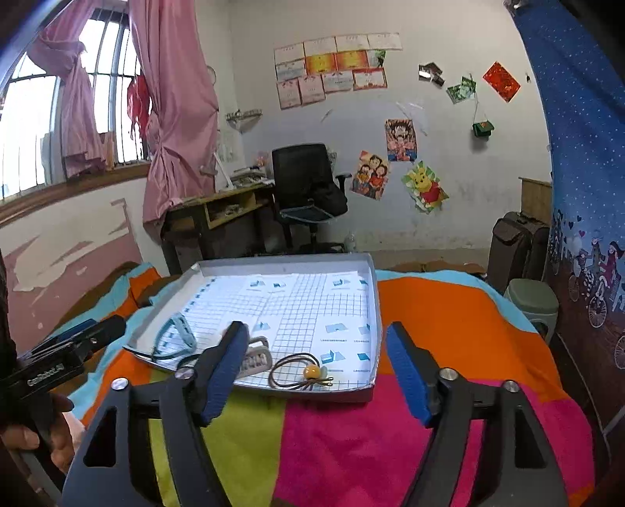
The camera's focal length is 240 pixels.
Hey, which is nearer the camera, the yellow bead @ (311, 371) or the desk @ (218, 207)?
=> the yellow bead
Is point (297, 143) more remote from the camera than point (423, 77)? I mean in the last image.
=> yes
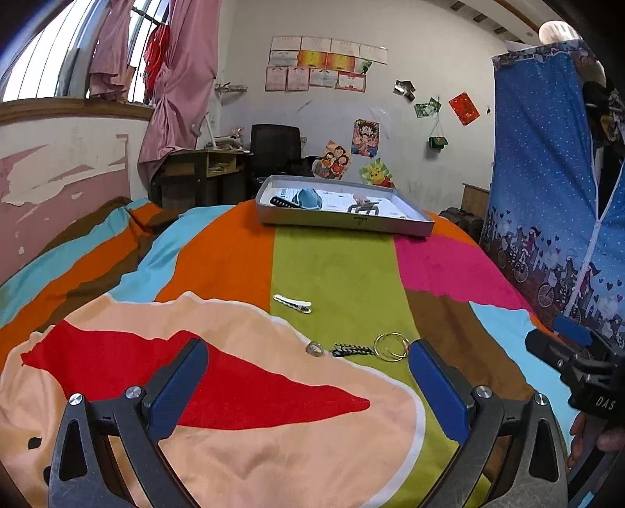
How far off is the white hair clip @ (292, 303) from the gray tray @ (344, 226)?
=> about 0.177 m
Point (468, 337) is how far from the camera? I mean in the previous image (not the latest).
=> about 0.252 m
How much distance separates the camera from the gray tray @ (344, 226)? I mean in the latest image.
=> about 0.417 m
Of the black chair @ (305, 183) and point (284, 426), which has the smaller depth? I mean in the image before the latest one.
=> point (284, 426)
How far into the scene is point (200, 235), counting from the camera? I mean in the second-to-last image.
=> about 1.102 m
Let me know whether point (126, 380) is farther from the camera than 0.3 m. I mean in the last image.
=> no
